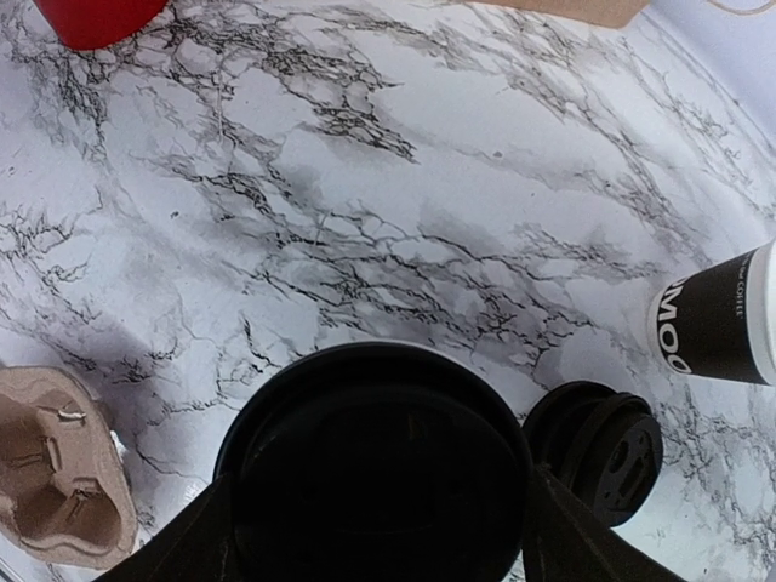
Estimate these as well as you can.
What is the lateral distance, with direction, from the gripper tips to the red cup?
left 20.2 centimetres

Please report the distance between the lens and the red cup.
20.1 centimetres

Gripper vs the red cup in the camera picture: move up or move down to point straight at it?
up

